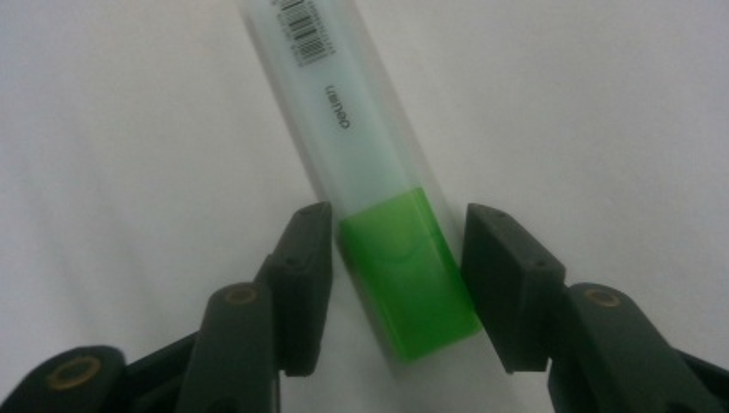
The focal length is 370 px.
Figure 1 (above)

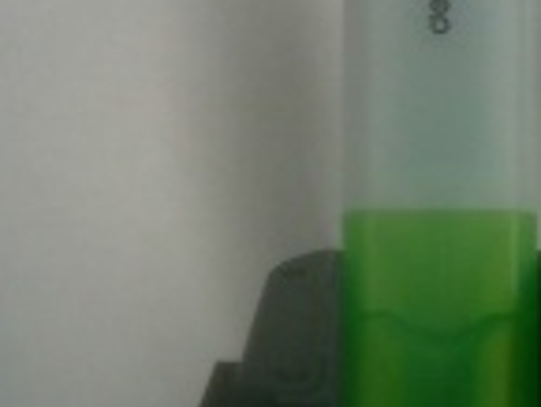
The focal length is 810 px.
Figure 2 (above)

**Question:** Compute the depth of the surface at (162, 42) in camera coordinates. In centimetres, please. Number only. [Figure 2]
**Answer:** 15.7

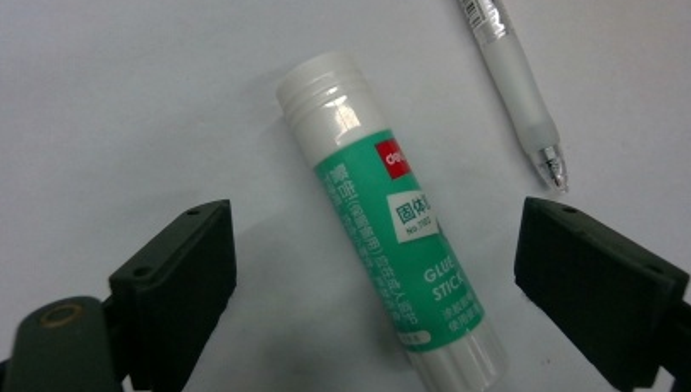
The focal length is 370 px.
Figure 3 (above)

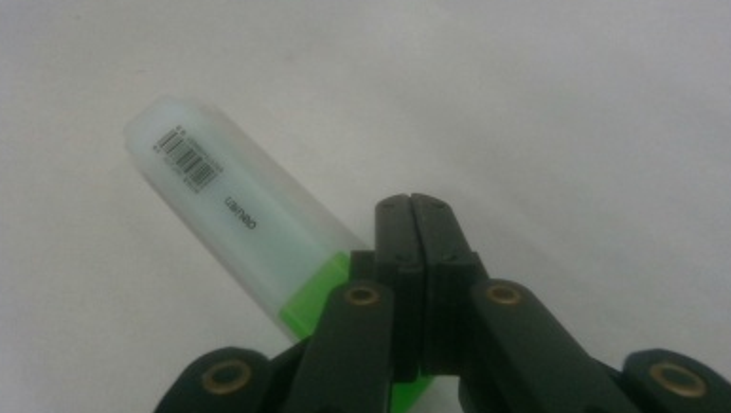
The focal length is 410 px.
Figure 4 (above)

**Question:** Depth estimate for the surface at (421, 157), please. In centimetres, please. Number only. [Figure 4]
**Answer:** 13.5

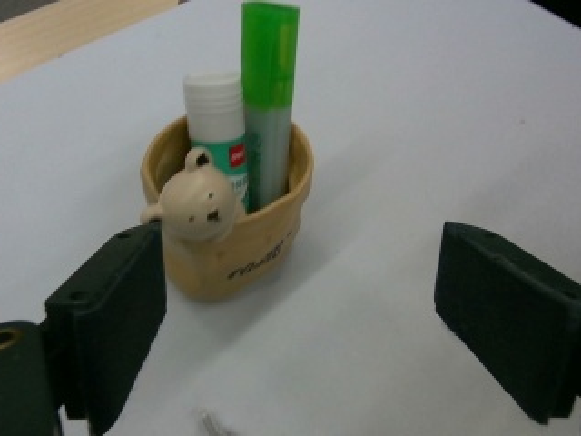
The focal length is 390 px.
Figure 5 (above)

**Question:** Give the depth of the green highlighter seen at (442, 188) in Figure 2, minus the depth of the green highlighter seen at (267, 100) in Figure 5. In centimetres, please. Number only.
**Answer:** -8.6

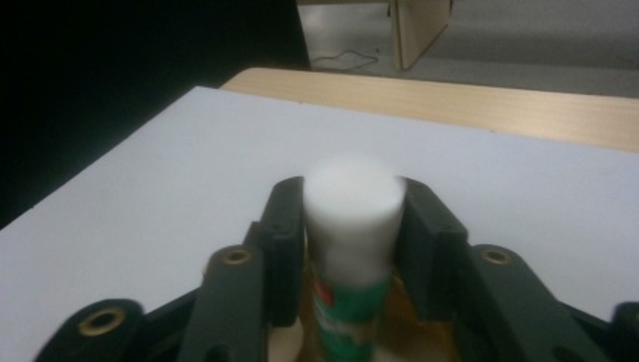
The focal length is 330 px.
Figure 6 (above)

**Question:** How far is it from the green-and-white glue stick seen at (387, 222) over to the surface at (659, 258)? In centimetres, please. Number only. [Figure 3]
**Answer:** 5.3

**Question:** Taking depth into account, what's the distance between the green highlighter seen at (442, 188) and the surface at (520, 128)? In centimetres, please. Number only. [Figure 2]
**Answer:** 1.0

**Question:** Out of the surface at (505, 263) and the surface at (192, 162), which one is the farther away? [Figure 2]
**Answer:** surface at (192, 162)

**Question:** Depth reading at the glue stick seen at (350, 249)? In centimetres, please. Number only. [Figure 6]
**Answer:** 8.4

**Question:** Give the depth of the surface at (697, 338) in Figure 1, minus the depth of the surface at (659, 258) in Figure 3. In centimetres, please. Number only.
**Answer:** 4.6

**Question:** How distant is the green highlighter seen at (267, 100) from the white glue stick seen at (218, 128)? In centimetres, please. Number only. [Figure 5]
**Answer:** 2.4

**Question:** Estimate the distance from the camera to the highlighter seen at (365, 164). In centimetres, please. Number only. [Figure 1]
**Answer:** 10.6

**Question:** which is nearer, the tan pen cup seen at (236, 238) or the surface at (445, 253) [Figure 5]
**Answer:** surface at (445, 253)

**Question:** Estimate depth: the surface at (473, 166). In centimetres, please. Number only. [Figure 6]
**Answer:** 24.3

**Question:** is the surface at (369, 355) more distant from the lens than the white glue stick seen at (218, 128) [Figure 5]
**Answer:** Yes.

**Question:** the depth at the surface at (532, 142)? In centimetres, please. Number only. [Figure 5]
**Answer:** 31.5

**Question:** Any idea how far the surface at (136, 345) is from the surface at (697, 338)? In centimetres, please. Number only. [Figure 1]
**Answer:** 16.7

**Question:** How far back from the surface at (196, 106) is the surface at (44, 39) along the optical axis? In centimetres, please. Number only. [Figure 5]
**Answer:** 17.3

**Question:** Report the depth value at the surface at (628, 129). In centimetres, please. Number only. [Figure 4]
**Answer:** 13.4

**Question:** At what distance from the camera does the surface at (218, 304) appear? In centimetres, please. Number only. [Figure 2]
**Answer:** 14.4

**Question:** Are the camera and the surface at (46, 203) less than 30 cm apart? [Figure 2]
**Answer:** Yes.

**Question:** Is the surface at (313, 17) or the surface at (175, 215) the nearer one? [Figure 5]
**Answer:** surface at (175, 215)

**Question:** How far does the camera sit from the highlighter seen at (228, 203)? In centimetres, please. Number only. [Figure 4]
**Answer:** 12.3

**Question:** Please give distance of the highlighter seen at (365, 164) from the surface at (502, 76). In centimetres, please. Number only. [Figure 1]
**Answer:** 5.3

